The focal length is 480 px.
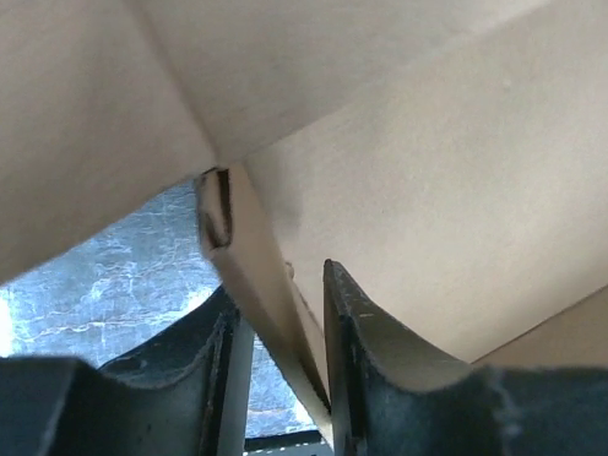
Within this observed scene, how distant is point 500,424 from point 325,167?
129mm

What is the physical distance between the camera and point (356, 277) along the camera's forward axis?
189mm

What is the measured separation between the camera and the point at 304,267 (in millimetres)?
176

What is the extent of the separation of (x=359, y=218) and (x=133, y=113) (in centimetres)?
8.5

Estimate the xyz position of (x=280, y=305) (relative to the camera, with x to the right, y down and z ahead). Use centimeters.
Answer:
(-0.6, 1.9, 12.0)

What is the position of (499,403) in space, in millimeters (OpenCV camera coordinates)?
(13, 12, 33)

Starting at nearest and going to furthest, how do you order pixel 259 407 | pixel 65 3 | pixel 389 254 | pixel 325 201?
pixel 65 3 → pixel 325 201 → pixel 389 254 → pixel 259 407

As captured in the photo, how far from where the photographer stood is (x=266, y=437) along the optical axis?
0.225m

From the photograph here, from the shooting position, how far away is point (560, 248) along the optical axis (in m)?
0.226

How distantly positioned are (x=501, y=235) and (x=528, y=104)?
0.191ft

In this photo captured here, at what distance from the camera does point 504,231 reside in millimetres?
205

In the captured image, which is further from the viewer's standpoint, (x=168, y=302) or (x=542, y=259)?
(x=542, y=259)

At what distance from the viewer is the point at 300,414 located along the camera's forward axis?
225 mm

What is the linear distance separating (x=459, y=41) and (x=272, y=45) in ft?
0.201

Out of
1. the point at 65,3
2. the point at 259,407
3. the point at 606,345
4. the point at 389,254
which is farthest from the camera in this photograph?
the point at 606,345

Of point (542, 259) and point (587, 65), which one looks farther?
point (542, 259)

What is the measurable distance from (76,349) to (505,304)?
18.9cm

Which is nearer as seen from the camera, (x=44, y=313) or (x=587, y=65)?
(x=44, y=313)

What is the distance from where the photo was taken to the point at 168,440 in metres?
0.054

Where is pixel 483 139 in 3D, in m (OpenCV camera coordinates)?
(0.065, -0.032, 0.174)

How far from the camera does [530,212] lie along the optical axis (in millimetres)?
205

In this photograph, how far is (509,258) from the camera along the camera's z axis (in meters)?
0.216

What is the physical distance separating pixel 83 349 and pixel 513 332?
20.3cm
